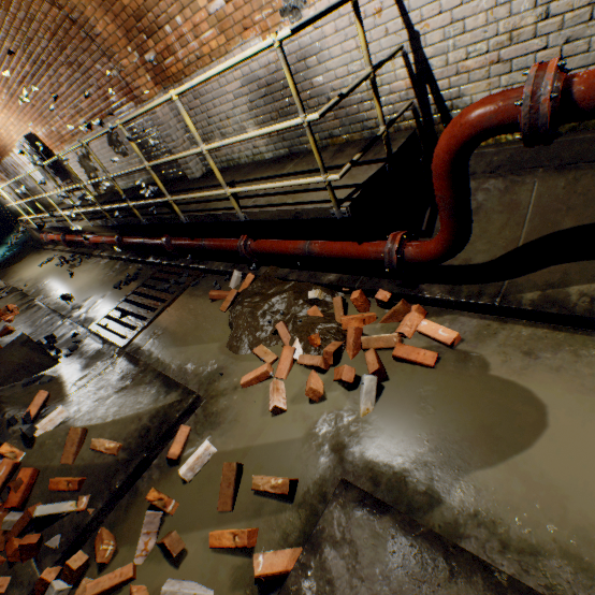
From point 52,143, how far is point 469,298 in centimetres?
1062

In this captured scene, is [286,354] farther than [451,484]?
Yes

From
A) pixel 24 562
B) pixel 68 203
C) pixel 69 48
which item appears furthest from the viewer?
pixel 68 203

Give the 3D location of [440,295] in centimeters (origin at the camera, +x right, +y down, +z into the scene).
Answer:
(120, -1, 293)

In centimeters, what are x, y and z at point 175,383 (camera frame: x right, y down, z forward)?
(-125, 88, 343)

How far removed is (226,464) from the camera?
2517mm

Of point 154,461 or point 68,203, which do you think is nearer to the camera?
point 154,461

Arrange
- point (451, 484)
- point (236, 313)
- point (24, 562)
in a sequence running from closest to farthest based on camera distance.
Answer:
point (451, 484) < point (24, 562) < point (236, 313)

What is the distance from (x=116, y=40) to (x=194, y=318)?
3982 mm

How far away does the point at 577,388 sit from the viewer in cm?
211

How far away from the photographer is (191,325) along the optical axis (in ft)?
14.4

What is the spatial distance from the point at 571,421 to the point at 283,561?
1850 millimetres

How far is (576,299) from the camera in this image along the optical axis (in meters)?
2.41

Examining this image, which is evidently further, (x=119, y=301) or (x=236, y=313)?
(x=119, y=301)

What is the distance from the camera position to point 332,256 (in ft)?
11.3

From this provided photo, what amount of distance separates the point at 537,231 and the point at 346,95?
1.90 meters

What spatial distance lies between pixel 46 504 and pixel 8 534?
1.01 ft

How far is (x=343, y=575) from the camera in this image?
1.72 meters

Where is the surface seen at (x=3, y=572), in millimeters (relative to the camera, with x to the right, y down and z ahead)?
(-2265, 2123, 2506)

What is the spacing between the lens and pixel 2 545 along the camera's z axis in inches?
104

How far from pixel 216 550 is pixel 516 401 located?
7.09 ft

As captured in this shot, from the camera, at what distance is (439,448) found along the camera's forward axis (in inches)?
84.3

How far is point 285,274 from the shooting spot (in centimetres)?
418
